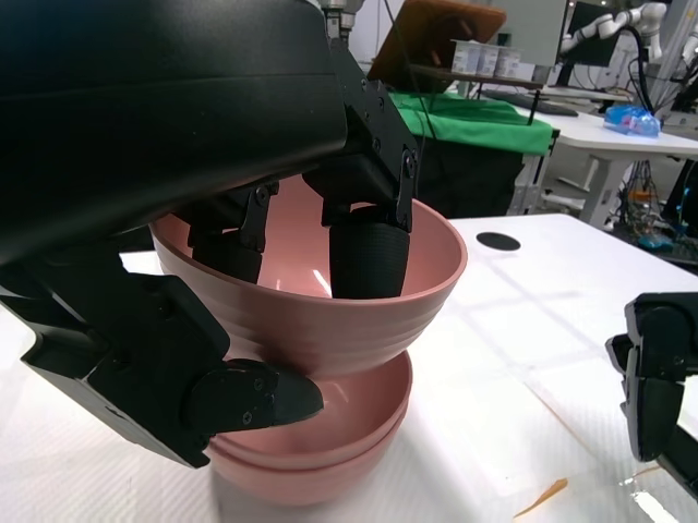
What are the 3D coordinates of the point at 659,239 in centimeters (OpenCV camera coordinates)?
(85.8, -6.3, 120.7)

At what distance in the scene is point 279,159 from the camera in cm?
7.5

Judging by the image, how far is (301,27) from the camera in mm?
80

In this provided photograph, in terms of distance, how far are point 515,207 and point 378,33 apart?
0.792 m

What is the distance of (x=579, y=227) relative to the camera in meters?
0.677

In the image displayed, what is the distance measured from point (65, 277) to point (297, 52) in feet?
0.180

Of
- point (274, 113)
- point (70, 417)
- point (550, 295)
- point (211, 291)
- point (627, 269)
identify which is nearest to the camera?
point (274, 113)

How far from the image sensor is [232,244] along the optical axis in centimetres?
14.2

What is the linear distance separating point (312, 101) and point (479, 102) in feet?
3.532

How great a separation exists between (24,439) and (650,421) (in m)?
0.328

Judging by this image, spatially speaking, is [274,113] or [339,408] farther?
[339,408]

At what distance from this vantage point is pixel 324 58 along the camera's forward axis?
0.275 ft

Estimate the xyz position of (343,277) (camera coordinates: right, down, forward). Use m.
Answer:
(-0.004, 0.005, 0.132)

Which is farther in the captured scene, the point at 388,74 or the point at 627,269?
the point at 388,74

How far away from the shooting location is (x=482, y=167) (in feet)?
3.193

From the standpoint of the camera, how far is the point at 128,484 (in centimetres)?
23.6

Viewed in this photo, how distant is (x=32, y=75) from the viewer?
4.8 cm
